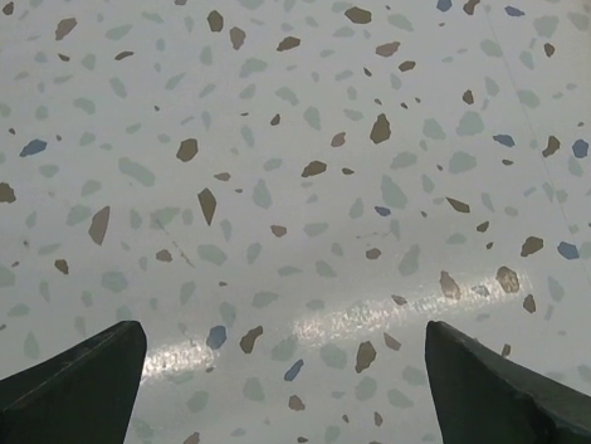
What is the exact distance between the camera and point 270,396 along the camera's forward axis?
299 mm

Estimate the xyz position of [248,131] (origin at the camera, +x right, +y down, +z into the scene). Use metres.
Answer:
(-0.034, -0.065, 0.361)

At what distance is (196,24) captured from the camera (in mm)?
392

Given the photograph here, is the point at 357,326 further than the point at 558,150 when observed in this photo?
No

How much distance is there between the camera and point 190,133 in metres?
0.360

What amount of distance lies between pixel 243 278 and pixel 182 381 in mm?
75

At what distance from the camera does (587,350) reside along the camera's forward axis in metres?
0.308

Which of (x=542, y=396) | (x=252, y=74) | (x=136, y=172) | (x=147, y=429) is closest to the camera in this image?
(x=542, y=396)

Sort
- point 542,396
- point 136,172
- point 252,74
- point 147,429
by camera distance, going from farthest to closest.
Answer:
point 252,74, point 136,172, point 147,429, point 542,396

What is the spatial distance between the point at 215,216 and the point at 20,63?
0.196m

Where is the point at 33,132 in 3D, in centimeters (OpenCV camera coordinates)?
(-18.9, -6.4, 36.0)

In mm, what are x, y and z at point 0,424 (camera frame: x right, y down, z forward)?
(-47, 32, 77)

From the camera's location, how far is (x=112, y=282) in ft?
1.061

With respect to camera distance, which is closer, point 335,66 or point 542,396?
point 542,396

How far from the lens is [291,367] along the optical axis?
0.305 m

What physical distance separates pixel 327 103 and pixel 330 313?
6.14 inches

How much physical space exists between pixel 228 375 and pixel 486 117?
10.27 inches

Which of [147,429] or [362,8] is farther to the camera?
[362,8]

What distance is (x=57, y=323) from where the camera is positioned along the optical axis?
314mm

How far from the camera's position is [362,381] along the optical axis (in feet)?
0.991

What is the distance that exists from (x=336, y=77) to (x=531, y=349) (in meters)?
0.237

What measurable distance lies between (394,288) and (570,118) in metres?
0.192

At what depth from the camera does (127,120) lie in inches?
14.31
